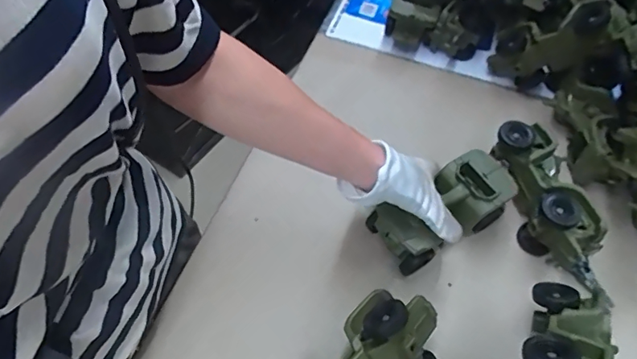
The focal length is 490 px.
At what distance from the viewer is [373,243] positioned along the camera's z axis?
0.595 m

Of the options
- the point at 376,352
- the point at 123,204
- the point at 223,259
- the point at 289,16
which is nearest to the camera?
the point at 123,204

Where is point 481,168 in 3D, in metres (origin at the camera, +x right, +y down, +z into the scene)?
(0.197, -0.013, 0.591)

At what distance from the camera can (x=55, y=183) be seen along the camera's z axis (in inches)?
10.45

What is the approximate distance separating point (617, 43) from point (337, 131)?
398 millimetres

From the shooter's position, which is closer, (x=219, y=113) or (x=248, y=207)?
(x=219, y=113)

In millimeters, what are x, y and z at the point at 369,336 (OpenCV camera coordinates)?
(48, 149, 463)

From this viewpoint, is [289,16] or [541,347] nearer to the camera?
[541,347]

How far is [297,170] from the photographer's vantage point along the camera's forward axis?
0.622 meters

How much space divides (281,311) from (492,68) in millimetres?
505

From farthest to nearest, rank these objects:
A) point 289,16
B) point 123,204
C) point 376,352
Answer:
1. point 289,16
2. point 376,352
3. point 123,204

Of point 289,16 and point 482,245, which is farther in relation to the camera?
point 289,16

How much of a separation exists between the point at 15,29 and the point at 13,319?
0.172 metres

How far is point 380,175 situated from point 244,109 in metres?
0.145

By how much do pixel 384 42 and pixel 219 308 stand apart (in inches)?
19.90

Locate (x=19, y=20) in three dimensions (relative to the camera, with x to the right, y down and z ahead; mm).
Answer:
(-123, -65, 201)

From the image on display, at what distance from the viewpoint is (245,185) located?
2.037 ft

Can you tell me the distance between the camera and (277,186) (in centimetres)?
62.2

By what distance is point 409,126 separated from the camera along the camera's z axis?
0.795m

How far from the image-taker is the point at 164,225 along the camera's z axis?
473mm

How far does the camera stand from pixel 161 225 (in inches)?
18.26

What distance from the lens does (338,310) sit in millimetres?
584

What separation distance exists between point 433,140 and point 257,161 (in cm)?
31.1
